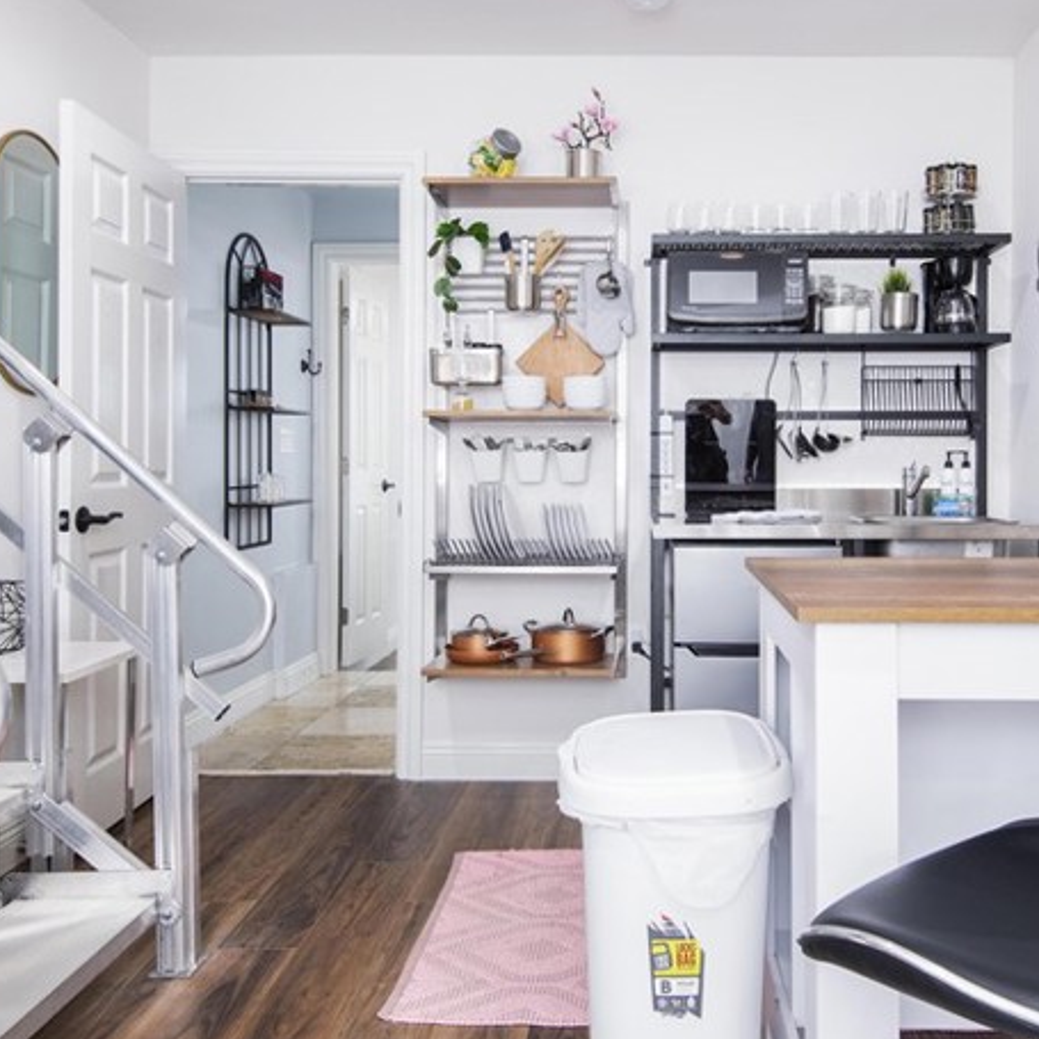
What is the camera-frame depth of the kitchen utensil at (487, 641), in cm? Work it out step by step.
Edge pixels: (443, 649), (522, 649)
True size across the line of sight ≈ 26.7 cm
Size in pixels = 522 - 443 = 79 px
Focal length ≈ 1040 px
Depth = focal length * true size / size in pixels = 1040 * 26.7 / 79 = 351.5 cm
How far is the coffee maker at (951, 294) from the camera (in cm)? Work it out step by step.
Edge pixels: (951, 255), (951, 333)
True size across the line of sight ≈ 27.0 cm
Size in pixels = 333 - 255 = 78 px
Depth = focal length * true size / size in pixels = 1040 * 27.0 / 78 = 360.0 cm
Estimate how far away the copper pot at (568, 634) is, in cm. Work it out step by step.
Edge pixels: (525, 629), (613, 630)
True size across the line of sight ≈ 30.1 cm
Size in pixels = sqrt((613 - 525)^2 + (630 - 629)^2) = 88 px
Depth = focal length * true size / size in pixels = 1040 * 30.1 / 88 = 355.7 cm
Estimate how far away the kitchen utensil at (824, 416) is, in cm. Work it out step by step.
Edge pixels: (817, 362), (834, 453)
True size across the line of sight ≈ 33.2 cm
Size in pixels = sqrt((834 - 817)^2 + (453 - 362)^2) = 93 px
Depth = focal length * true size / size in pixels = 1040 * 33.2 / 93 = 371.3 cm
